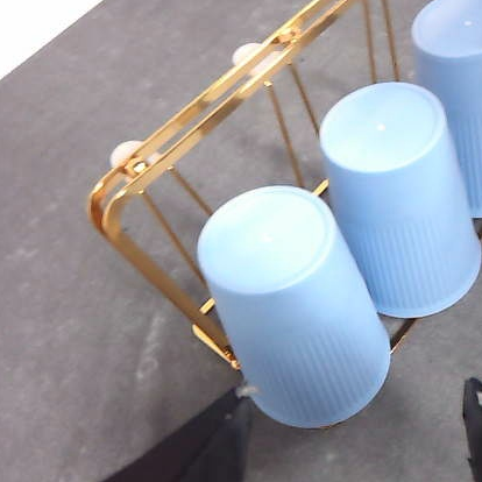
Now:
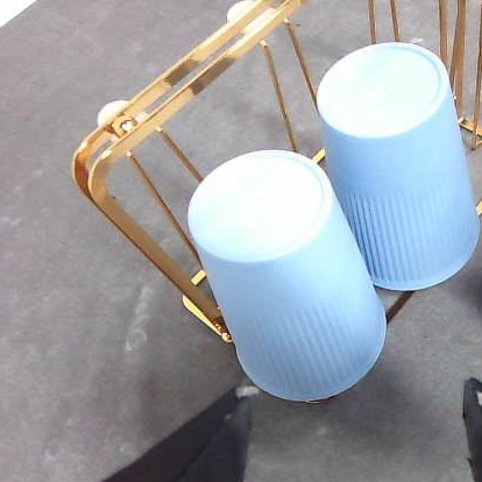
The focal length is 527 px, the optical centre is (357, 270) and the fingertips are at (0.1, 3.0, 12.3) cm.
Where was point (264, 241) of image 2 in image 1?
[270, 272]
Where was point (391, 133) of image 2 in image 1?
[391, 168]
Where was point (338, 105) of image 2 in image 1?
[340, 142]
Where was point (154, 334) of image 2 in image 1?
[165, 362]
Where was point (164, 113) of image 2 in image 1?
[176, 154]
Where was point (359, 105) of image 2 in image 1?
[359, 142]
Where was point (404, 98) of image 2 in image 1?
[402, 135]
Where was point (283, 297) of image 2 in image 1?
[289, 325]
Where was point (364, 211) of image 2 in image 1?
[367, 242]
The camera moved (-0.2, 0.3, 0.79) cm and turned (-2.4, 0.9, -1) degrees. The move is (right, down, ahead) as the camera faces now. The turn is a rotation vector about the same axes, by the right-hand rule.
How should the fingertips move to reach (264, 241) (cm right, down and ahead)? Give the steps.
Same point in image 1: (270, 272)
Lens distortion: small
Corrected for the turn = (270, 272) rotated by (2.4, -0.9, 1) degrees = (262, 248)
Parallax in y = 248 - 241 = 7 px, too small to triangulate
Depth by eye: about 19.5 cm
Right of the camera = (x - centre x) * depth / focal length = (264 - 357) * 19.5 / 527 = -3.4 cm
Down from the camera = (y - centre y) * depth / focal length = (241 - 270) * 19.5 / 527 = -1.1 cm
From the fingertips = (right, down, depth) - fingertips = (-3.4, -1.1, 19.5) - (0.1, 3.0, 12.3) = (-3.5, -4.1, 7.2) cm
Between the fingers? no
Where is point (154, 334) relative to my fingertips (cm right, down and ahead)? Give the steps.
Same point in image 1: (165, 362)
Lens distortion: small
Corrected for the turn = (165, 362) rotated by (2.4, -0.9, 1) degrees = (155, 336)
Parallax in y = 336 - 334 = 2 px, too small to triangulate
Depth by eye: about 35.2 cm
Right of the camera = (x - centre x) * depth / focal length = (154 - 357) * 35.2 / 527 = -13.6 cm
Down from the camera = (y - centre y) * depth / focal length = (334 - 270) * 35.2 / 527 = 4.3 cm
From the fingertips = (right, down, depth) - fingertips = (-13.6, 4.3, 35.2) - (0.1, 3.0, 12.3) = (-13.7, 1.3, 22.9) cm
Between the fingers? no
